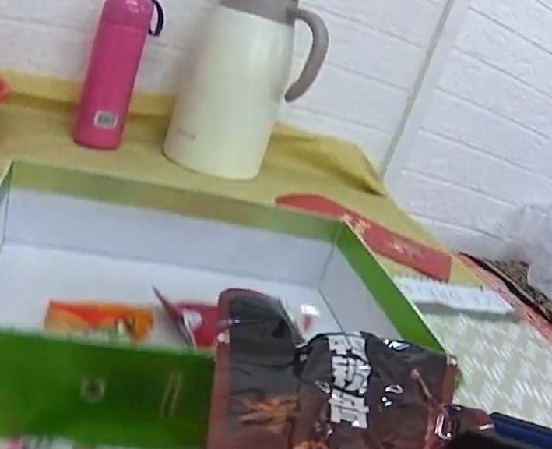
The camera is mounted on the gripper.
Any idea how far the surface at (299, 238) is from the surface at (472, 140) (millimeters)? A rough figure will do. 626
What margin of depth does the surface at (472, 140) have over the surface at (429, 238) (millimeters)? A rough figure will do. 212
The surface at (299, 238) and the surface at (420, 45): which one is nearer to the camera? surface at (299, 238)
